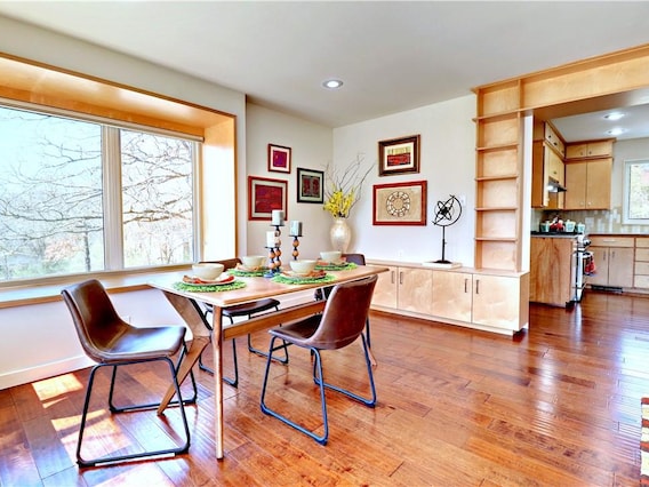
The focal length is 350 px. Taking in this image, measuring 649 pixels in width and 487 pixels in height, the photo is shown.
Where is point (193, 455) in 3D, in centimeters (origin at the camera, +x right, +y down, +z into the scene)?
(-65, 105, 169)

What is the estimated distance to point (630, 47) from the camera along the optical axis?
283 centimetres

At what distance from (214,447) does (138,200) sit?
2.51 metres

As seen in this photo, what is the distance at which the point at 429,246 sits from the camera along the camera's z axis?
14.2 ft

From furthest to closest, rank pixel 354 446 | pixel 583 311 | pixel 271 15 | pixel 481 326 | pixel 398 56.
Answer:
pixel 583 311, pixel 481 326, pixel 398 56, pixel 271 15, pixel 354 446

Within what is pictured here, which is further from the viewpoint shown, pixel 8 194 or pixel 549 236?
pixel 549 236

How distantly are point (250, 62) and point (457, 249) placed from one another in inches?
117

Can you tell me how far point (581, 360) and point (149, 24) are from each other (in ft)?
13.6

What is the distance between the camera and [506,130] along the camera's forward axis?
12.2 feet

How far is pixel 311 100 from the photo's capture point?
3.90 meters

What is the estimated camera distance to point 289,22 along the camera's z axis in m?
2.35

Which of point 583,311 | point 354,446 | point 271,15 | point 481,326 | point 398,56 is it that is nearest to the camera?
point 354,446

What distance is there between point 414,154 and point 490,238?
4.55 ft

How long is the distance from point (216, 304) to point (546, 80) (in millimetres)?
3672

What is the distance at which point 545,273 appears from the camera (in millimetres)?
4854

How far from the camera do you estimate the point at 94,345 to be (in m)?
1.60

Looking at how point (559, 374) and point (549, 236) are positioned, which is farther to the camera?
point (549, 236)

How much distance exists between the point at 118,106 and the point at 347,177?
298 centimetres

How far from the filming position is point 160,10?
7.14 feet

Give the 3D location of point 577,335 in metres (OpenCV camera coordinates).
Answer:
(2.50, 0.91, 3.53)

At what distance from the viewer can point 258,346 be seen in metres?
3.19

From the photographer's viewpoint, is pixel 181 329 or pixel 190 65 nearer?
pixel 181 329

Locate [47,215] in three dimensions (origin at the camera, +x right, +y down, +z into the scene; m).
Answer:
(-2.32, -0.23, 2.80)
